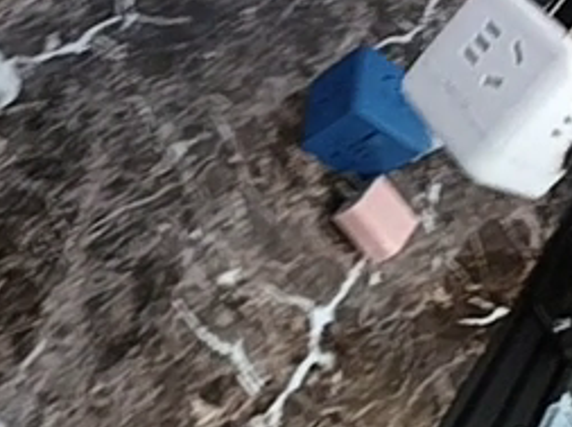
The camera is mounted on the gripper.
**Question:** Would a person facing the camera need to reach to their left to get the white plug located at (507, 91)?
**Answer:** yes

**Question:** Sweeping sideways from the photo's centre, which direction gets you to the white plug before you hit the edge, right or left?
**Answer:** right

